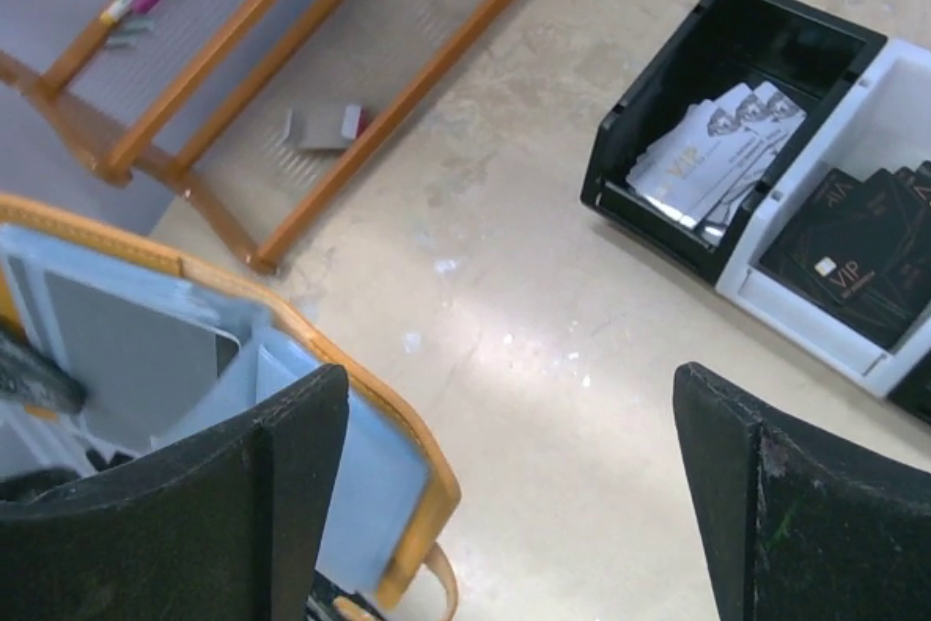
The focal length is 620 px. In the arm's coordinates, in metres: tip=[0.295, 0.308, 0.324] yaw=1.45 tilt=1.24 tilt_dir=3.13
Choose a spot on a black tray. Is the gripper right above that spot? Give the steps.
Black tray: pixel (746, 33)
Where the gripper would land: (650, 467)
Gap right in the image ≈ 0.098 m
Gap up in the image ≈ 0.298 m
Image right, in the arm's axes = (cos(yaw), sin(yaw)) = (cos(1.45), sin(1.45)) = (0.121, 0.993)
Image up, in the arm's axes = (-sin(yaw), cos(yaw)) = (-0.993, 0.121)
Move = gap right × image right + gap up × image up = 0.098 × (0.121, 0.993) + 0.298 × (-0.993, 0.121) = (-0.284, 0.133) m
Target = tip + move = (0.295, 0.308) + (-0.284, 0.133) = (0.011, 0.441) m
Distance to move = √((-0.284)² + 0.133²) = 0.314 m
Lined up (within 0.02 m)? 0.314 ≥ 0.02, so no
